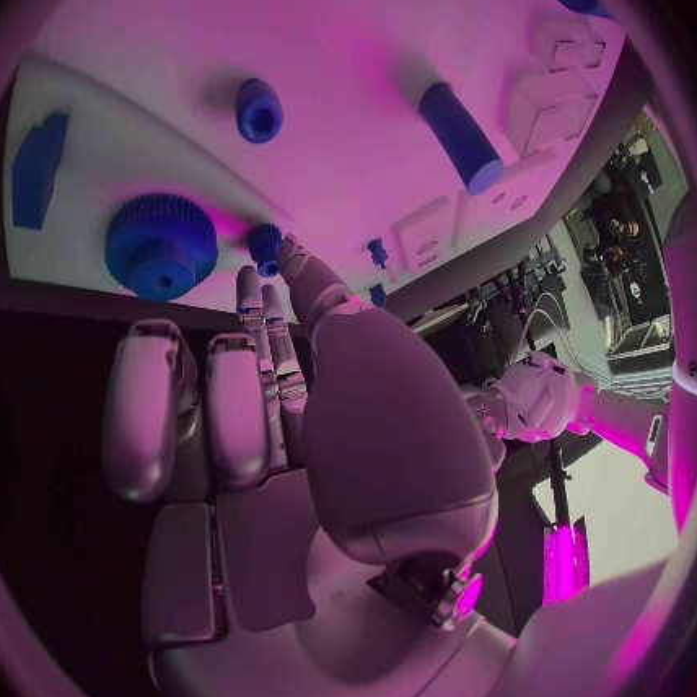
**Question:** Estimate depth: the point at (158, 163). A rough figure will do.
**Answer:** 5 cm.

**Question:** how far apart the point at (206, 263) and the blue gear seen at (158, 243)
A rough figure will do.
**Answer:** 3 cm.

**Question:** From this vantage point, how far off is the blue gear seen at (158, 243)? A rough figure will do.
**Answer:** 7 cm.

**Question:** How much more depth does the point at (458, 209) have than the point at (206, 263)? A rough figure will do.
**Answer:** 8 cm.

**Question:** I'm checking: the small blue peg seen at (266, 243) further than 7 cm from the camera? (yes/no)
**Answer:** Yes.

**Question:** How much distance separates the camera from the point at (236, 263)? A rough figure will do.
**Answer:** 14 cm.

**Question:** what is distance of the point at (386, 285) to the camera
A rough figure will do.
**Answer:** 31 cm.

